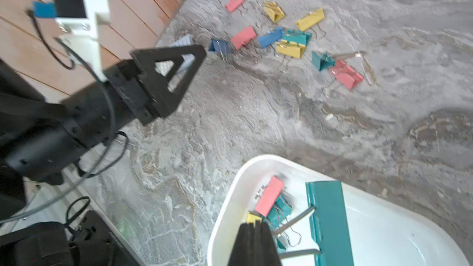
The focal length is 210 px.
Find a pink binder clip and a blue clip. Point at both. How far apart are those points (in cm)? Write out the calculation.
Pink binder clip: at (247, 34), depth ≈ 46.1 cm
Blue clip: at (273, 36), depth ≈ 43.0 cm
Gap in the image plane ≈ 5.4 cm
Depth gap = 46.1 − 43.0 = 3.1 cm
Straight-line distance = √(gap in the image plane² + depth gap²) = √(5.4² + 3.1²) = 6.2 cm
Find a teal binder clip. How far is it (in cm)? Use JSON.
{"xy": [322, 60], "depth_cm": 38.1}
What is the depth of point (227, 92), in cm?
43.7
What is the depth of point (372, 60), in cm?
35.7
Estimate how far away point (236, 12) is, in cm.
52.3
